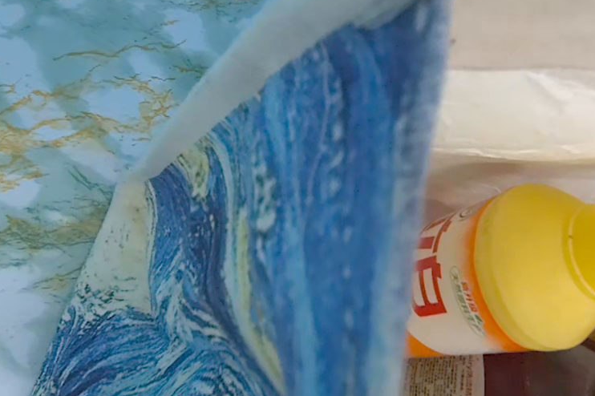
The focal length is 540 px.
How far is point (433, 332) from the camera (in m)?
0.216
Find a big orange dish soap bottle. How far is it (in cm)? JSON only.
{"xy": [529, 261], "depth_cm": 17.7}
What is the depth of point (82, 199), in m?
0.297
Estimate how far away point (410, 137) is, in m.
0.068
